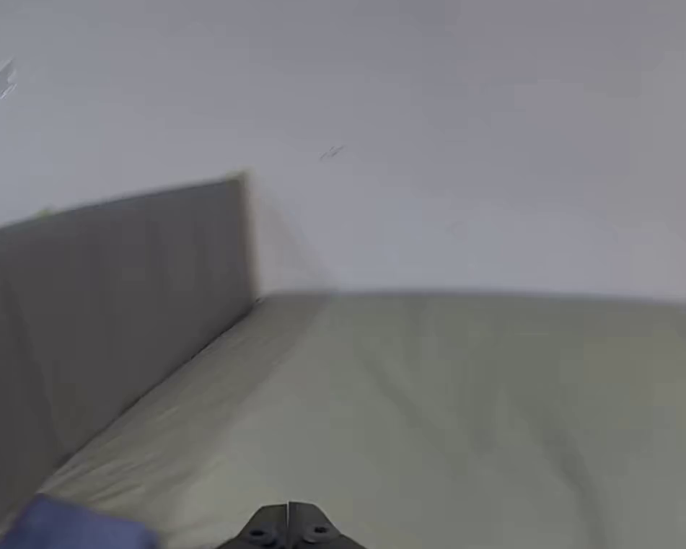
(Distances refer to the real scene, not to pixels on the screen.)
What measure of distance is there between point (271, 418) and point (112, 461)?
261 mm

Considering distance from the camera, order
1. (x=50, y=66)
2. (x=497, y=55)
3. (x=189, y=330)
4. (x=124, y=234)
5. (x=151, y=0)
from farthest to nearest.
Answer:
(x=50, y=66) > (x=151, y=0) > (x=497, y=55) > (x=189, y=330) > (x=124, y=234)

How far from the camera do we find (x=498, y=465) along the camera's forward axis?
47.8 cm

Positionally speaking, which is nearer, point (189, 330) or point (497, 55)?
point (189, 330)

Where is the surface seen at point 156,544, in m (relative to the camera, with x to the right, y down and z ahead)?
(-0.200, 0.294, 0.350)

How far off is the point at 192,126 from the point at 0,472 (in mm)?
1115

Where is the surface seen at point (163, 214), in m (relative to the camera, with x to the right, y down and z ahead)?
(-0.360, -0.131, 0.781)

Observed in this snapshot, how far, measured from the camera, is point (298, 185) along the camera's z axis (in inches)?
47.06

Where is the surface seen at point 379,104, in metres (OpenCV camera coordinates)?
(0.109, -0.476, 1.097)

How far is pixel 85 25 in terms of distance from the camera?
3.824 ft

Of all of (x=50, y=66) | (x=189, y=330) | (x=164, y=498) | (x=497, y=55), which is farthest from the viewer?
(x=50, y=66)

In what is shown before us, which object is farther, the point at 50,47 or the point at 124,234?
the point at 50,47

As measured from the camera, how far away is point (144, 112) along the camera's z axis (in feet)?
3.990

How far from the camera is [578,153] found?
101.6 centimetres

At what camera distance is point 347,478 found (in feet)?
1.555

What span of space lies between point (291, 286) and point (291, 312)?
0.136m

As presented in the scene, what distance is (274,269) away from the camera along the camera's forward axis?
4.169 feet

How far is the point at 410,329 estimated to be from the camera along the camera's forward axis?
97.1cm

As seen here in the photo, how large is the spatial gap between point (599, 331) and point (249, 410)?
84.5 cm

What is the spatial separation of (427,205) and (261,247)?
514 mm

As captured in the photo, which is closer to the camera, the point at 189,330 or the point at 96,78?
the point at 189,330

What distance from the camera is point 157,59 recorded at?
3.813 ft

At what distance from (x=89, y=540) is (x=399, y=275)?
3.396ft
